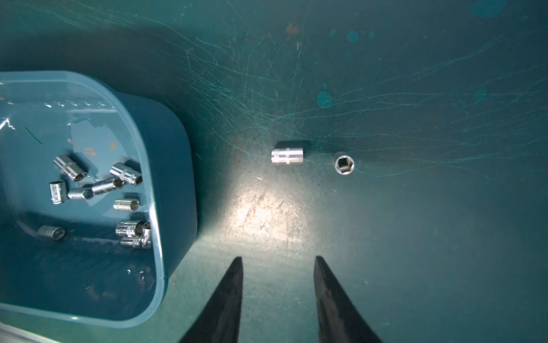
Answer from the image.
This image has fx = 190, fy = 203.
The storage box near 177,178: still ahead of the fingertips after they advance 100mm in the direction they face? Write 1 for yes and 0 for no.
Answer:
0
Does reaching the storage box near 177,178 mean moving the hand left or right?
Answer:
left
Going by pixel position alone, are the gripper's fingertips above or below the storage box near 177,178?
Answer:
below
